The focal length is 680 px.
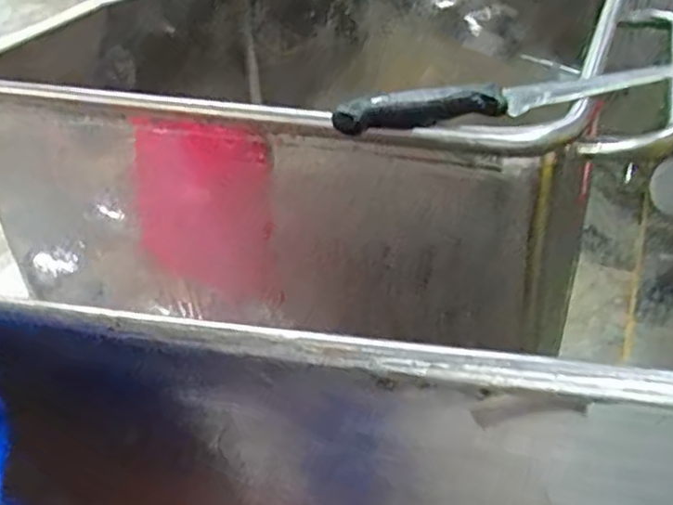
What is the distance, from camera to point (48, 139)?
1.20m

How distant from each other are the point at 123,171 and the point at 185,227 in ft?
0.65

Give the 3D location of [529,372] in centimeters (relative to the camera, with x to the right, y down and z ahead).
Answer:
(9.0, 5.6, 31.5)

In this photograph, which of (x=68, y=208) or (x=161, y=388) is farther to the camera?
(x=68, y=208)

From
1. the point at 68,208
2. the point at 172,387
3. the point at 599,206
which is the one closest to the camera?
the point at 172,387

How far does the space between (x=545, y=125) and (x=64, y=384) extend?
1.225 feet

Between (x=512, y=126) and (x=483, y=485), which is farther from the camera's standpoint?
(x=512, y=126)

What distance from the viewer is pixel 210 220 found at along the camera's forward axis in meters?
1.38

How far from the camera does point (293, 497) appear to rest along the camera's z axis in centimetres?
39.3

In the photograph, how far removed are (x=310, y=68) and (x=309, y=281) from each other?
69.5 centimetres

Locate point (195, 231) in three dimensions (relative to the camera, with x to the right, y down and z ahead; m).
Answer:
(-0.290, -0.043, 1.393)

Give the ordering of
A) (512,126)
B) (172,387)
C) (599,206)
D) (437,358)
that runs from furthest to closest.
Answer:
1. (599,206)
2. (512,126)
3. (172,387)
4. (437,358)

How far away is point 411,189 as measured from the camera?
1.859ft

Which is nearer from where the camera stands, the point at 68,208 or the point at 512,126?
the point at 512,126

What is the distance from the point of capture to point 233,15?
1.28 meters

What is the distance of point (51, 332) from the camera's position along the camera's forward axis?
382 mm

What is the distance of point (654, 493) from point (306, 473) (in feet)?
0.58

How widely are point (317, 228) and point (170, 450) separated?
309 mm

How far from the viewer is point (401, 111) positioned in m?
0.50

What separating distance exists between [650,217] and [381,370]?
1.78 m

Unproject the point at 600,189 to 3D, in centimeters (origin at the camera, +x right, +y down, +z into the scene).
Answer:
(77.5, -18.4, 197.9)

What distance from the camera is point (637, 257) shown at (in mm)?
1683

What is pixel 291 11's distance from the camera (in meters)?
1.20
